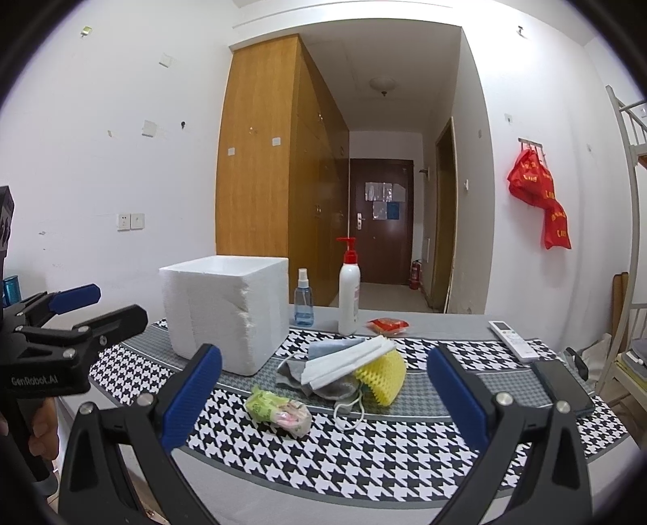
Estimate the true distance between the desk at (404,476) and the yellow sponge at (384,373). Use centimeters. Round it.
14 cm
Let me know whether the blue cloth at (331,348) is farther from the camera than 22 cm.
yes
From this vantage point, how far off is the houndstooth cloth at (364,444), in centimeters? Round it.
22 cm
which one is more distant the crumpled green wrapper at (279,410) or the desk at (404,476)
the crumpled green wrapper
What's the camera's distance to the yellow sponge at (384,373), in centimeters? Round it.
29 cm
